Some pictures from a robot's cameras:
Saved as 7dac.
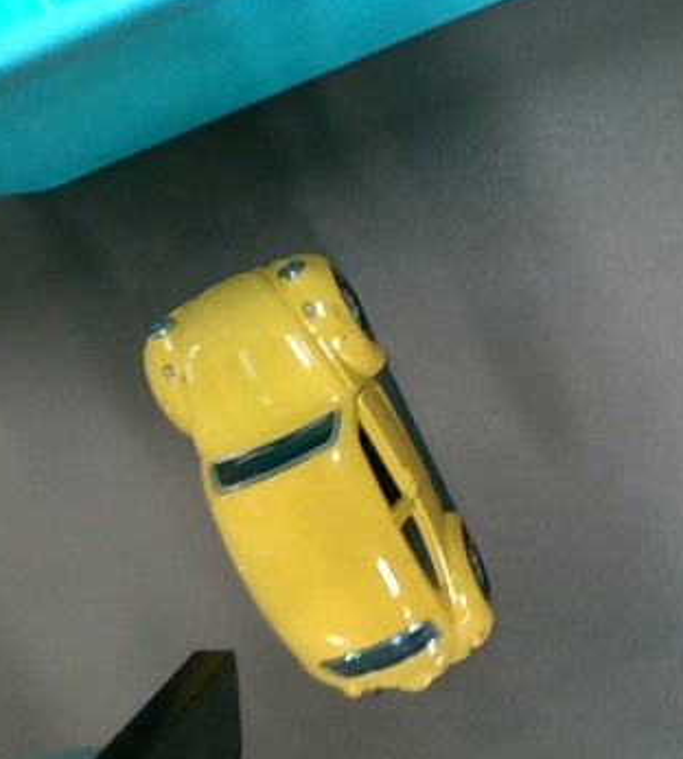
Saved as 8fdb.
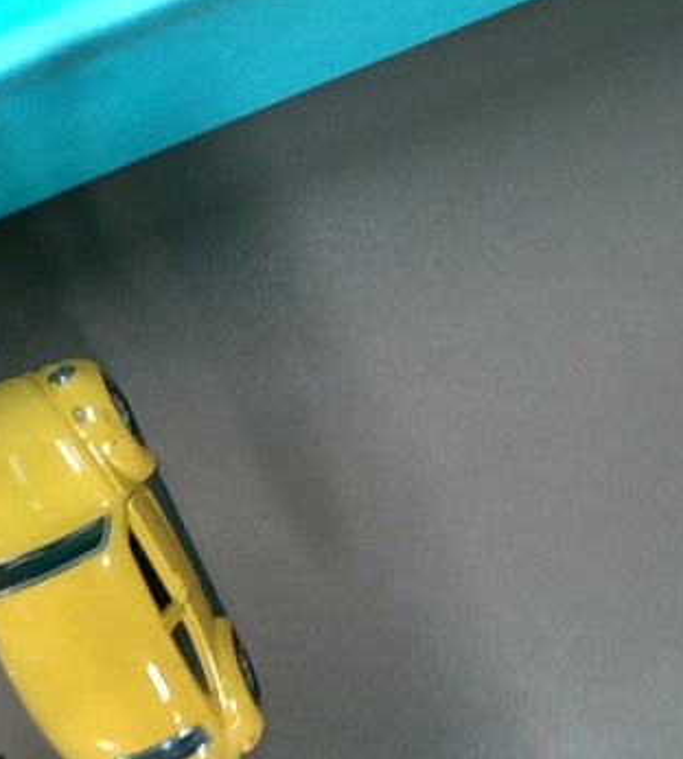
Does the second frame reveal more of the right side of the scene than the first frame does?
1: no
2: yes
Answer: 2
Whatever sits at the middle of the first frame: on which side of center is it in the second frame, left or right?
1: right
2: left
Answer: 2
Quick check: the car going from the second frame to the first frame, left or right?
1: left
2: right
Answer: 2
